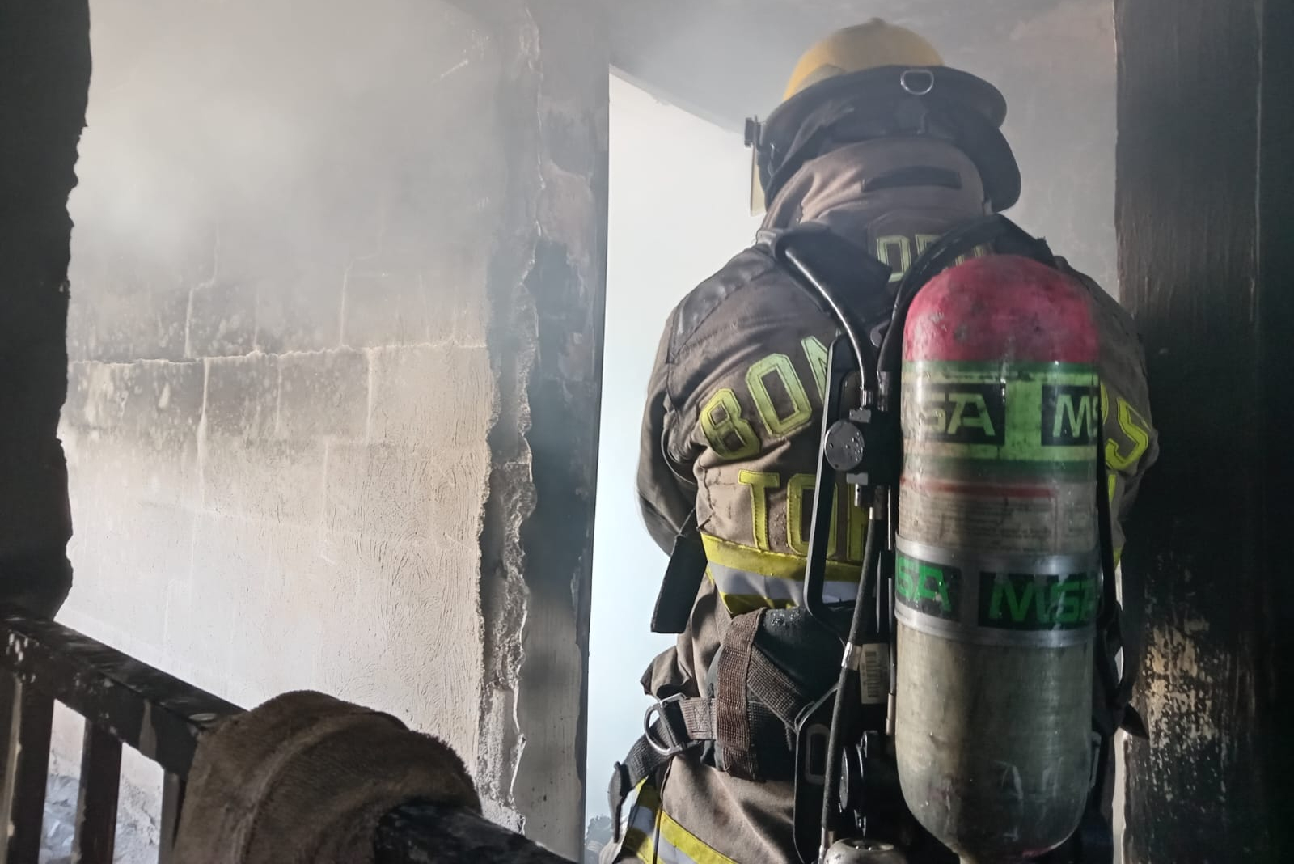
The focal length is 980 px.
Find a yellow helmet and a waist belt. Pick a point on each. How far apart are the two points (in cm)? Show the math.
Yellow helmet: pixel (875, 99), depth ≈ 106.1 cm
Waist belt: pixel (737, 705), depth ≈ 98.5 cm
Offset in the image plane ≈ 65.6 cm
Depth offset = 106.1 − 98.5 = 7.6 cm
Distance = √(offset in the image plane² + depth offset²) = √(65.6² + 7.6²) = 66.0 cm
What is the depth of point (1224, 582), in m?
0.970
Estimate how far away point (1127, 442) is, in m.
0.922
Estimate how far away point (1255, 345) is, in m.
0.945
